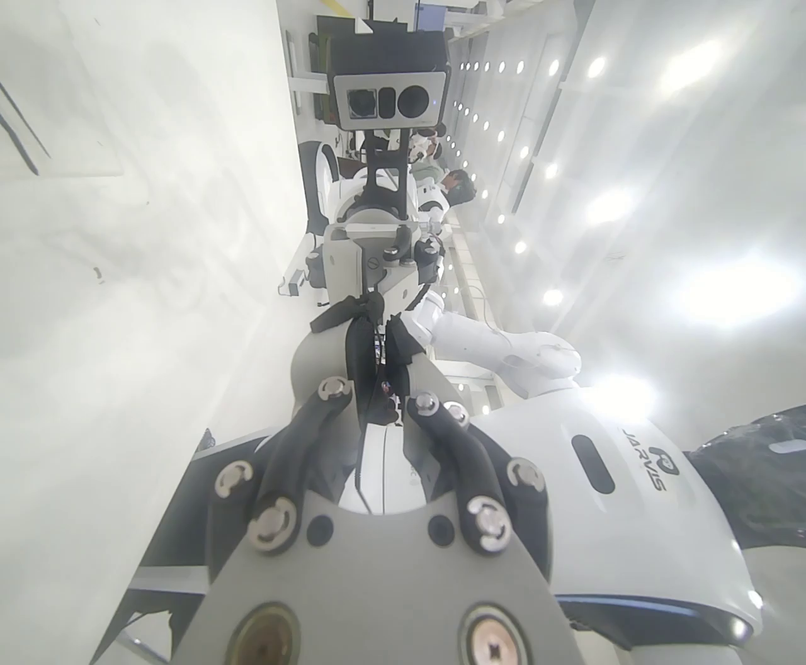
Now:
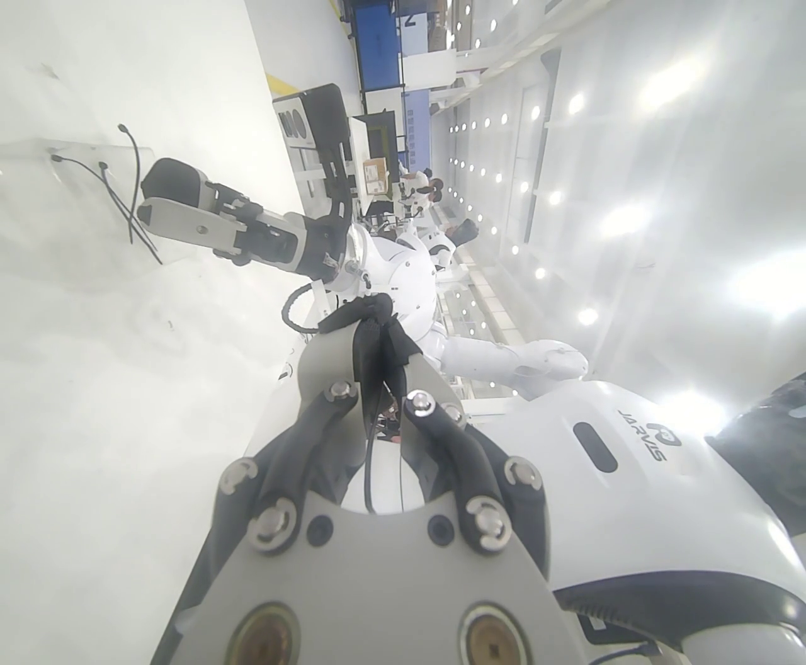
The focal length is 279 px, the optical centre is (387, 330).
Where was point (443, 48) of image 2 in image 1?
out of view
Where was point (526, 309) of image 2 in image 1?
[499, 282]
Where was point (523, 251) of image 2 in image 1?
[508, 222]
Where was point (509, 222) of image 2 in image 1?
[501, 188]
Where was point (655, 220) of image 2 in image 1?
[638, 213]
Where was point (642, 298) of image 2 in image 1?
[606, 288]
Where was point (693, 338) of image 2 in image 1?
[639, 331]
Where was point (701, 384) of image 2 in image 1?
[633, 372]
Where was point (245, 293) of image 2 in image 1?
[210, 235]
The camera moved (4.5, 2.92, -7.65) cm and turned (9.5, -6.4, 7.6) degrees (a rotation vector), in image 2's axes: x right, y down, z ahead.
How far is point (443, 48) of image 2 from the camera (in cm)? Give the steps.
Match in image 1: out of view, so can't triangulate
Estimated depth ≈ 497.1 cm
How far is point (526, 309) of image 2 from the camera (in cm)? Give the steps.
Match in image 1: (499, 282)
Lens distortion: small
Corrected for the turn = (499, 282) rotated by (-9.5, 6.4, -7.6) degrees = (530, 310)
Parallax in x = 530 − 526 = 4 px, too small to triangulate
Estimated depth ≈ 531.9 cm
